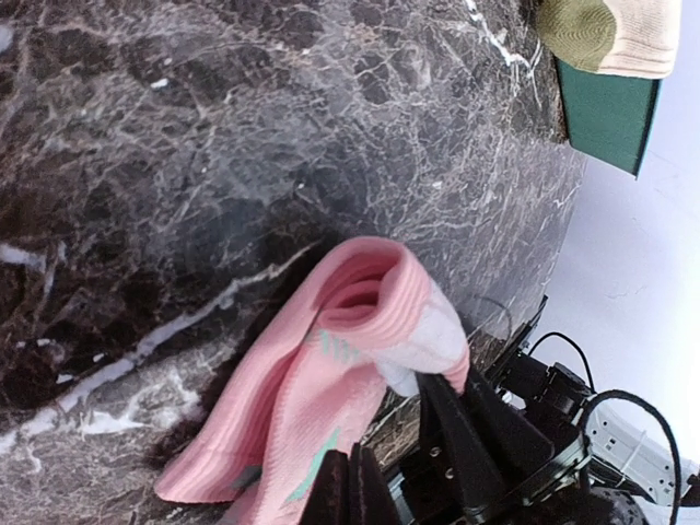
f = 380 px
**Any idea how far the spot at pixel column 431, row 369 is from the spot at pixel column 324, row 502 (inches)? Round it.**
3

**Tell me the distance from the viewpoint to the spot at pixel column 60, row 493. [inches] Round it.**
3

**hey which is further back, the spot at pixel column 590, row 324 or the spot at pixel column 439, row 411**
spot at pixel column 590, row 324

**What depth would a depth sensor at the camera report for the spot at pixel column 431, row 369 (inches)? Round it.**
6

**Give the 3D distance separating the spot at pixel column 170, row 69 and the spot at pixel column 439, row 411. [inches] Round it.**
6

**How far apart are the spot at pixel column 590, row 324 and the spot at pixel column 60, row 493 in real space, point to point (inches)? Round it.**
30

